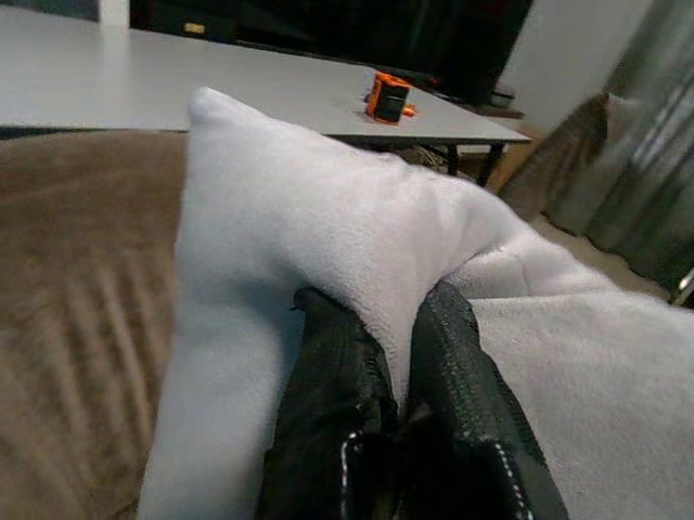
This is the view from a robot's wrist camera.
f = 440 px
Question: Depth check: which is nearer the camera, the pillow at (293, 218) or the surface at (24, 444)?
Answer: the pillow at (293, 218)

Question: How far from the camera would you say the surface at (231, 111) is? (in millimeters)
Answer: 138 mm

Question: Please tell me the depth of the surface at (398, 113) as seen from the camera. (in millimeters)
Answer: 910 mm

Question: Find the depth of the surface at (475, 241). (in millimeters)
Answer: 108 mm

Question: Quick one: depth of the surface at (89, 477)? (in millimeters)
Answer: 429 mm

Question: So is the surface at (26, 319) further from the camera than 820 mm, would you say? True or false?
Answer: false

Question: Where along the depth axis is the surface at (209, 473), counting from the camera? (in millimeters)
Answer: 94 mm

